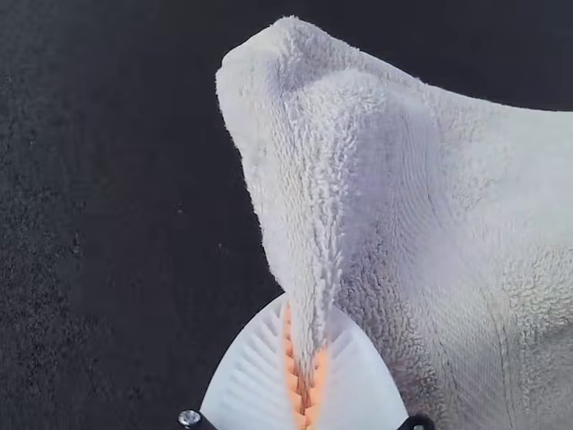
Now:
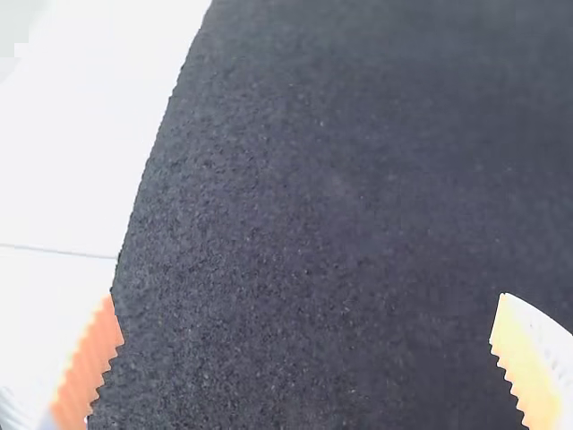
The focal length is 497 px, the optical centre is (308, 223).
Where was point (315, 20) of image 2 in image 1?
out of view
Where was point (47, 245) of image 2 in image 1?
out of view
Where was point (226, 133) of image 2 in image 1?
out of view
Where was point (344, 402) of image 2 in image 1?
out of view
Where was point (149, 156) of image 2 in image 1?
out of view
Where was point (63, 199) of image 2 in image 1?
out of view
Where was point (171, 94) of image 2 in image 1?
out of view
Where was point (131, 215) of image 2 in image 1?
out of view
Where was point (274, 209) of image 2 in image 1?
out of view
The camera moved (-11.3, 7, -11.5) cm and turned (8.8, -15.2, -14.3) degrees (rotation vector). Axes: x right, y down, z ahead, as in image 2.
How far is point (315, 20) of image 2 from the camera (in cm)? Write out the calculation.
Match in image 1: out of view, so can't triangulate
Estimated depth ≈ 39.8 cm
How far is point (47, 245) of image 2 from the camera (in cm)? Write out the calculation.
Match in image 1: out of view, so can't triangulate
Estimated depth ≈ 28.8 cm
